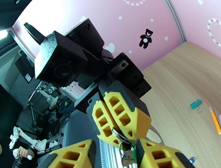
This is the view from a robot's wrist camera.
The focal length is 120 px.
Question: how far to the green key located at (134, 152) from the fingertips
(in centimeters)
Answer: Right now, the green key located at (134, 152) is 1.9 centimeters from the gripper tips.

